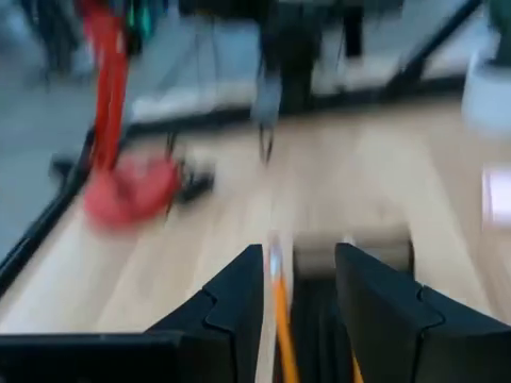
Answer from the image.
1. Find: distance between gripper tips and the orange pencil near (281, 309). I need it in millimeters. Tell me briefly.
About 208 millimetres from the orange pencil near (281, 309).
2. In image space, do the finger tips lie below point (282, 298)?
No.
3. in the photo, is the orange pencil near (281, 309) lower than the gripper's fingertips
Yes.
